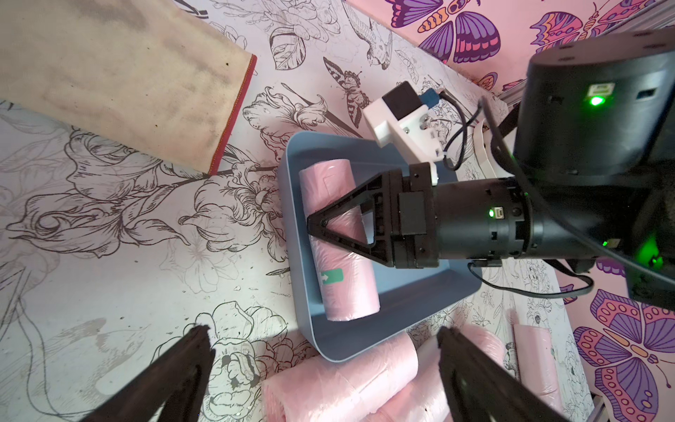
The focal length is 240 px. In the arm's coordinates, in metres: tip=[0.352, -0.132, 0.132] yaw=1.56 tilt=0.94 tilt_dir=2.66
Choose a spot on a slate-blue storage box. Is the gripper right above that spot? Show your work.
Slate-blue storage box: pixel (420, 292)
Spot straight below the gripper: (247, 318)
Offset right in the image ≈ 0.210 m
Offset up in the image ≈ 0.018 m
Image right, in the arm's axes = (cos(yaw), sin(yaw)) = (cos(1.56), sin(1.56)) = (0.011, 1.000)
Image up, in the arm's axes = (-sin(yaw), cos(yaw)) = (-1.000, 0.011)
Move = offset right × image right + offset up × image up = 0.210 × (0.011, 1.000) + 0.018 × (-1.000, 0.011) = (-0.016, 0.210) m
New position = tip + move = (0.352, -0.132) + (-0.016, 0.210) = (0.336, 0.078) m
Length of the move = √((-0.016)² + 0.210²) = 0.211 m
Lined up (within 0.02 m)? 0.211 ≥ 0.02, so no
